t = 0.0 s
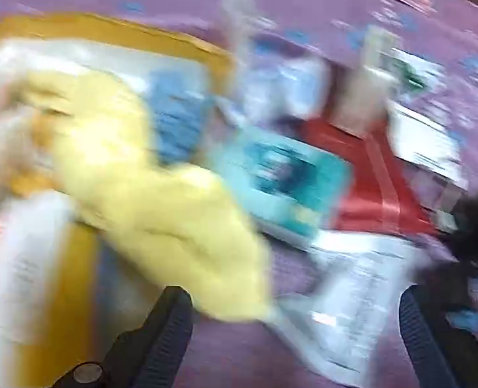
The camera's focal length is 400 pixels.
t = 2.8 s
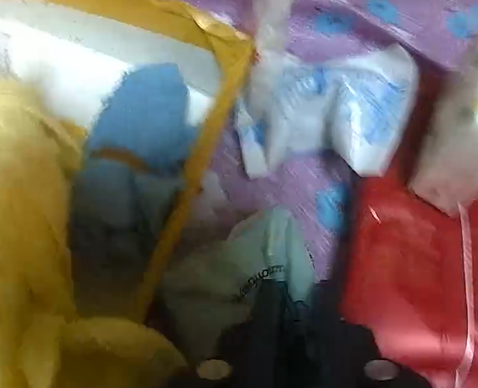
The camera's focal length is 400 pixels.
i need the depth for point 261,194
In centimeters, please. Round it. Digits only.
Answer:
16
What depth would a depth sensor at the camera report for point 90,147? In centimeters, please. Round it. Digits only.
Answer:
12
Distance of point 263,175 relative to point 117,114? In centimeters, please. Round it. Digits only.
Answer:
6
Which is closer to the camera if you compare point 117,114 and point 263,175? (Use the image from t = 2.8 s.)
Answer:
point 117,114
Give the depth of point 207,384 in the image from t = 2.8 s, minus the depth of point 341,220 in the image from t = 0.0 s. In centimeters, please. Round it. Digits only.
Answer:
-14
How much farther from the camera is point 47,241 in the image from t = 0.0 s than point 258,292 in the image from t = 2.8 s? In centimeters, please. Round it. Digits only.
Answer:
4
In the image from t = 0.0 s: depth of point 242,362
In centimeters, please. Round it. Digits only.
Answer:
17
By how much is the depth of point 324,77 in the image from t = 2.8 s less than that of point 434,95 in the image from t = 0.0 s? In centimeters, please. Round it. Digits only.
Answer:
21
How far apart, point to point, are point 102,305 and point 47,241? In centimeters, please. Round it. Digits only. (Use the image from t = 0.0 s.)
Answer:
4
